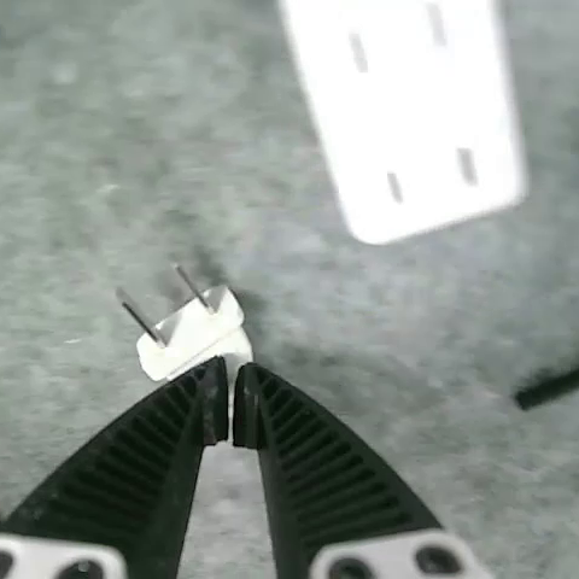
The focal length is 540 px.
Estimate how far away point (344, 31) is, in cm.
9.9
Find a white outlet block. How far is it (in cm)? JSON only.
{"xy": [404, 77], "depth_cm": 10.2}
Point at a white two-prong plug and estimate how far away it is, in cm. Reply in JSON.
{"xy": [204, 331], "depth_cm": 12.3}
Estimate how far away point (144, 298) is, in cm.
12.5
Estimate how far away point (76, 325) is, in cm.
12.9
